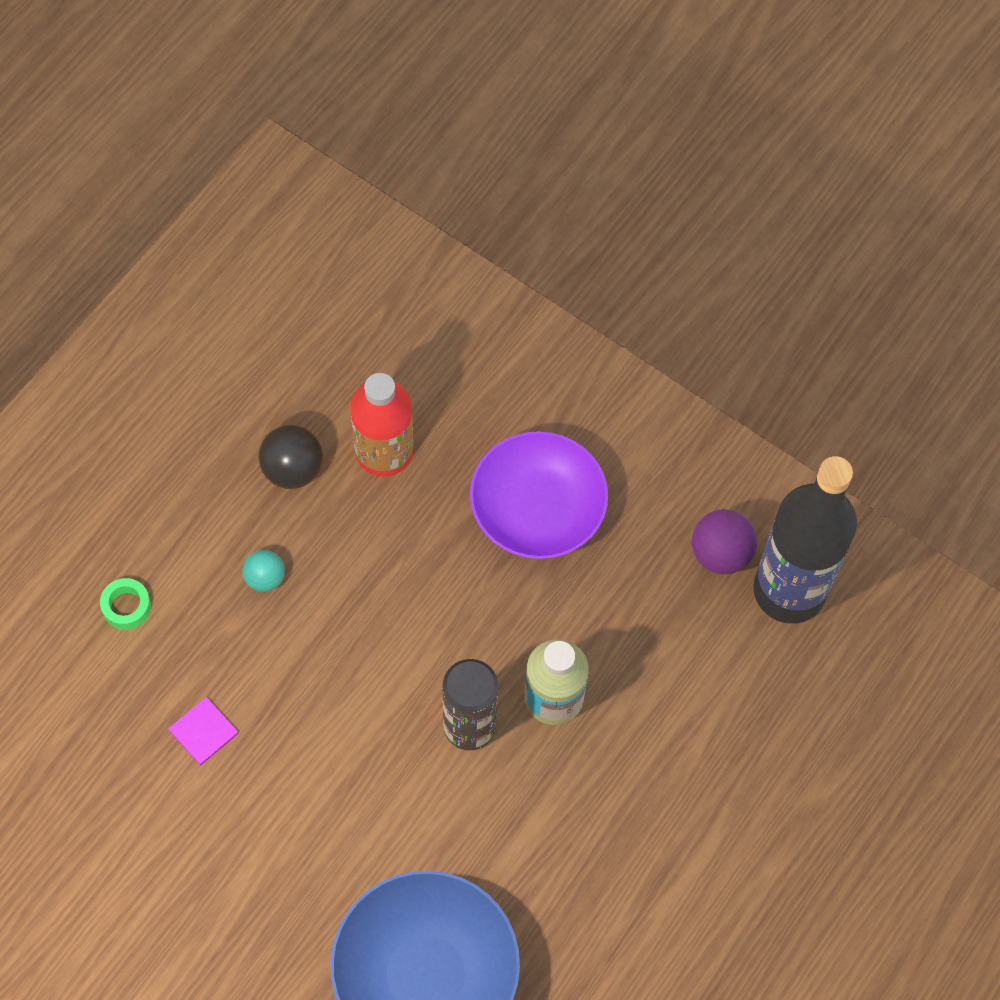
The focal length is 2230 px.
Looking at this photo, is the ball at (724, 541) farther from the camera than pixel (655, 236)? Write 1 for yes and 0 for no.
0

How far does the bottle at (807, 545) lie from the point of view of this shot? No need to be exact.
2.1m

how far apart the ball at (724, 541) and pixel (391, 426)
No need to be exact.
0.4m

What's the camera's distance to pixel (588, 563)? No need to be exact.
2.3m

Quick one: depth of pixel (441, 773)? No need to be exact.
2.2m

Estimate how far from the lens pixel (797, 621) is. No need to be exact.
2.3m

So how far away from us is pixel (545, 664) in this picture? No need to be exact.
2.1m

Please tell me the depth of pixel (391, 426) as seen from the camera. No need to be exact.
2.2m

